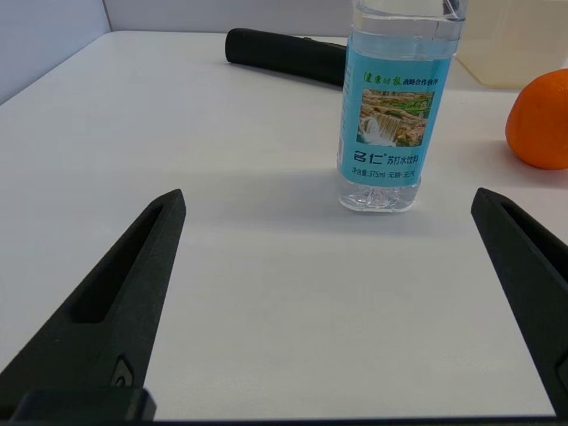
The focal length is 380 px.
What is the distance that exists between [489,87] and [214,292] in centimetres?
40.7

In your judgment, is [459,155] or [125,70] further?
[125,70]

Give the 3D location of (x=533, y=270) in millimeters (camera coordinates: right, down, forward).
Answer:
(59, 14, 86)

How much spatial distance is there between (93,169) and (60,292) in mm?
125

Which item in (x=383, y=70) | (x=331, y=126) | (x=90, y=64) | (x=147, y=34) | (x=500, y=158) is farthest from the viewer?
(x=147, y=34)

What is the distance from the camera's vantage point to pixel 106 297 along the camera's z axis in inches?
3.27

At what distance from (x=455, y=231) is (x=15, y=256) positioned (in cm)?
27.9

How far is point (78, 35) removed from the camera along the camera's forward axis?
526mm

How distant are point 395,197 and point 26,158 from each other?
11.65 inches

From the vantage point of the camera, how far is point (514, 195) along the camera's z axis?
27.9cm

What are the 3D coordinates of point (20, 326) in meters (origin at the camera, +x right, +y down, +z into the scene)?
(-0.134, 0.058, 0.200)

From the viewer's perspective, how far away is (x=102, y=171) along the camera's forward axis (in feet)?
1.012

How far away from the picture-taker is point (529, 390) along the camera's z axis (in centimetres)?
16.8

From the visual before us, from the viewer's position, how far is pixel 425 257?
0.232 metres

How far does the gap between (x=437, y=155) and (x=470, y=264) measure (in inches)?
4.98

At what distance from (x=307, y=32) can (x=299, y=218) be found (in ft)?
1.407

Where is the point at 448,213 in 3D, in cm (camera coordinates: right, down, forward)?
(11.7, 0.1, 26.4)

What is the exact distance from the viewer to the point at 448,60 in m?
0.201

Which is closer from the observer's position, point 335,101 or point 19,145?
point 19,145

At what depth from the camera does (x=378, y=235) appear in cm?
24.8

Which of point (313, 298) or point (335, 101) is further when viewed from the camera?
point (335, 101)

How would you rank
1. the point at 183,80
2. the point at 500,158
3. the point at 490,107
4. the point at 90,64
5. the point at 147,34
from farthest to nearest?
the point at 147,34 → the point at 90,64 → the point at 183,80 → the point at 490,107 → the point at 500,158

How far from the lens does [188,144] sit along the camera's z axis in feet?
1.111
